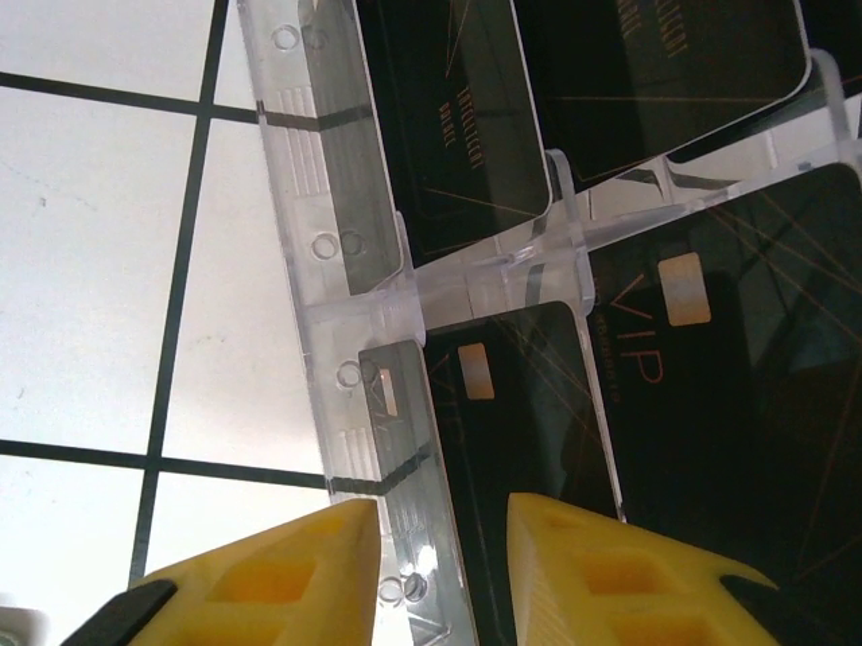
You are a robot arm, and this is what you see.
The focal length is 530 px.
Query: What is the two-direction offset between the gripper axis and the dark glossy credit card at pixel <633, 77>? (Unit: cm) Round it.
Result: 3 right and 7 up
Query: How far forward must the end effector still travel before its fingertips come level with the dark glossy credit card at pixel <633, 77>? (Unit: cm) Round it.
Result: 2
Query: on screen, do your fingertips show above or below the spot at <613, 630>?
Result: above
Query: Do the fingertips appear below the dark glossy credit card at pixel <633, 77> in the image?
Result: yes
